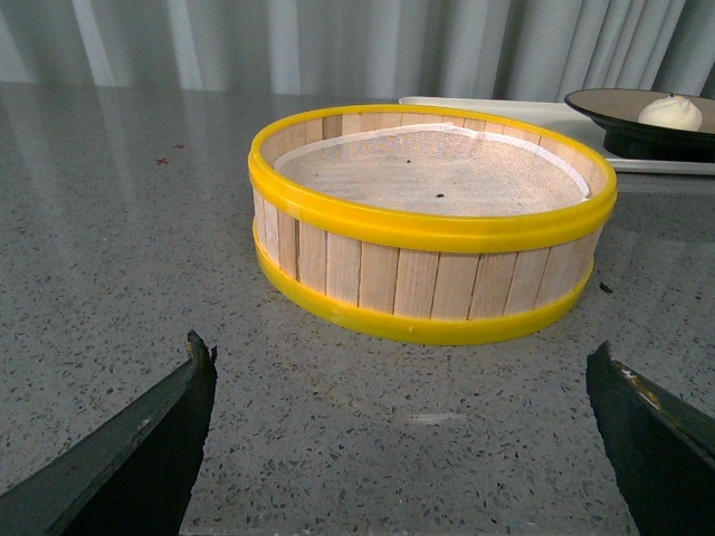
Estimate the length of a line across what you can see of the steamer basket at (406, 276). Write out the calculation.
Real size: about 18.0 cm
Opposite edges: (254, 208), (597, 241)
Apparent size = sqrt((597 - 254)^2 + (241 - 208)^2) = 345 px
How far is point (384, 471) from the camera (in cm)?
15.9
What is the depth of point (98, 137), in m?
0.479
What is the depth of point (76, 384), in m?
0.185
